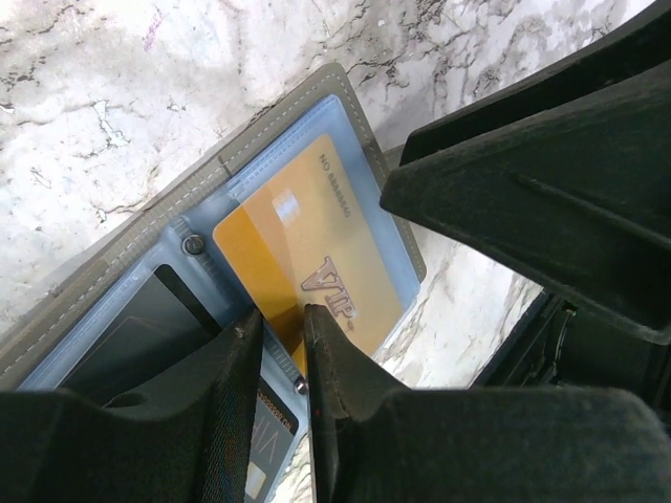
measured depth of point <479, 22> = 0.217 metres.
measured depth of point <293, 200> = 0.147 metres.
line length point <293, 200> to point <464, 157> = 0.054 metres.
